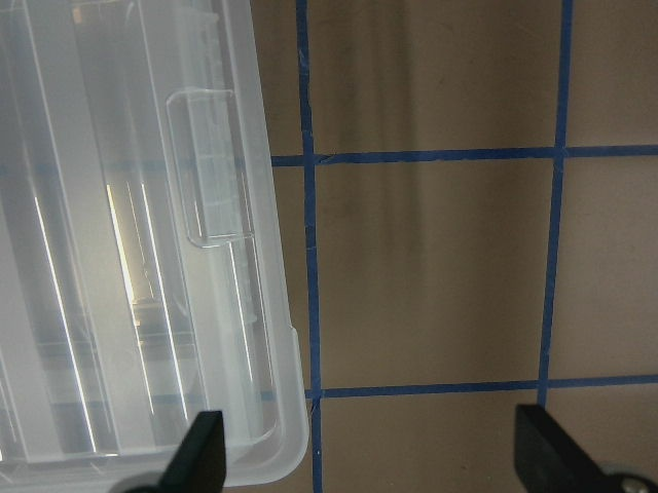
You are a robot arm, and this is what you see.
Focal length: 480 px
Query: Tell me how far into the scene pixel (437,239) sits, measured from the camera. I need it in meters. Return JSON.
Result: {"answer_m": 0.465}
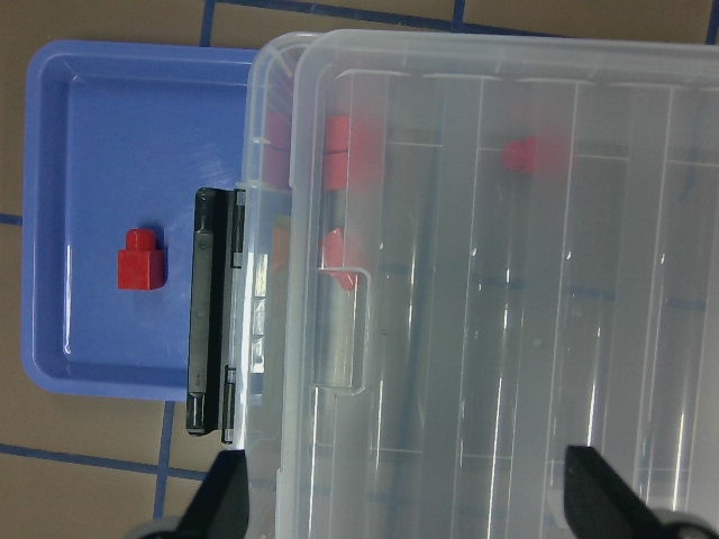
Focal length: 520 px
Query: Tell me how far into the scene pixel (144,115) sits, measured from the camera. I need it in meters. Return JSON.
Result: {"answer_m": 0.494}
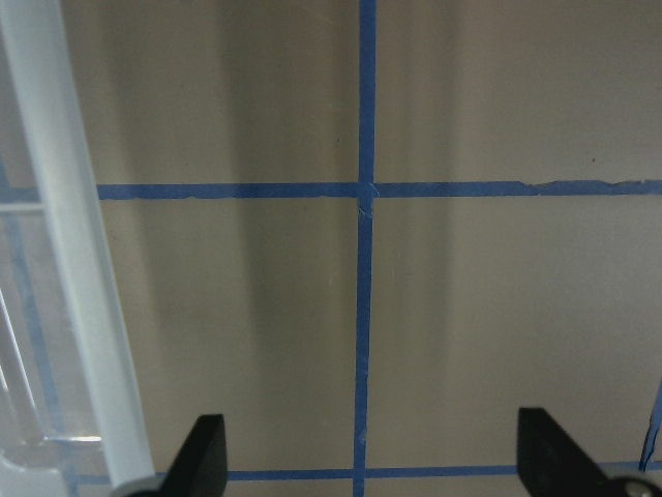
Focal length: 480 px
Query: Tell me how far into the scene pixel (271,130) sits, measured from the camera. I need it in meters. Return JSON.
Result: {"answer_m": 0.305}
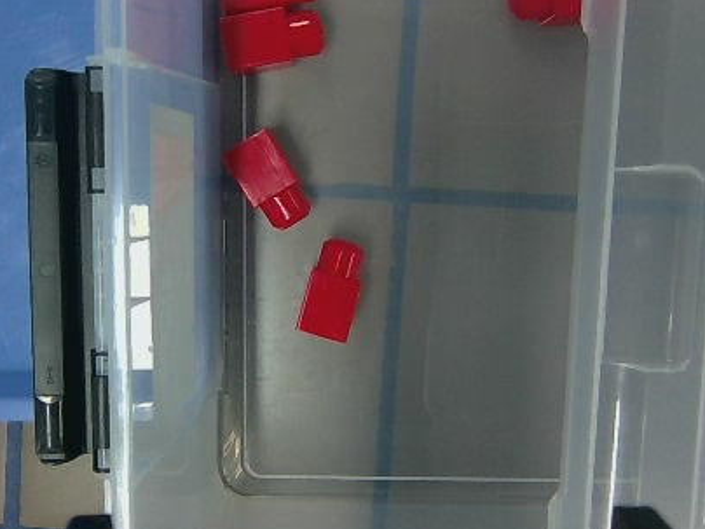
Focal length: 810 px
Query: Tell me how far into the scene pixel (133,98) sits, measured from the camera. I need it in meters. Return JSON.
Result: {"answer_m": 0.324}
